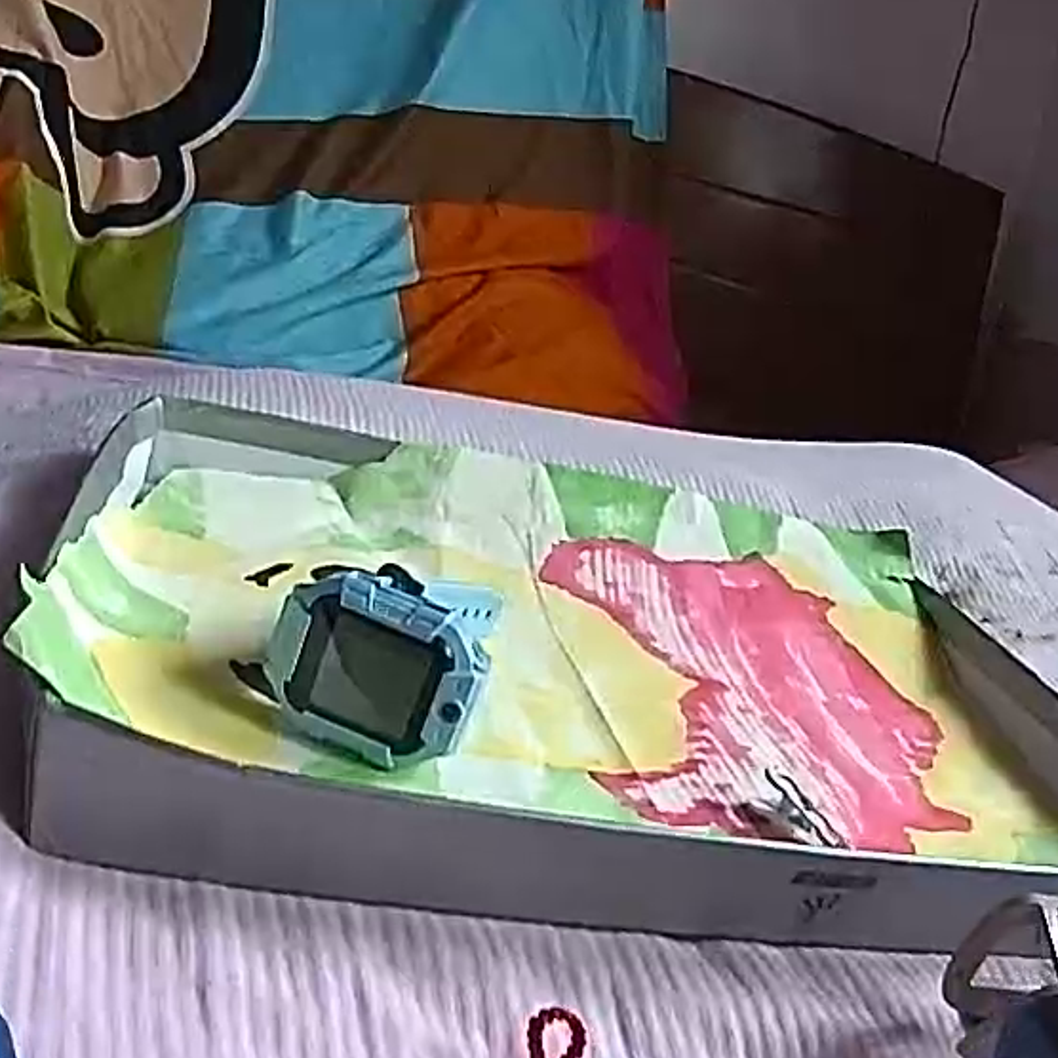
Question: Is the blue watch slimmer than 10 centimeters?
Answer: Yes

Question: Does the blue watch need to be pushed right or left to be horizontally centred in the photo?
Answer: right

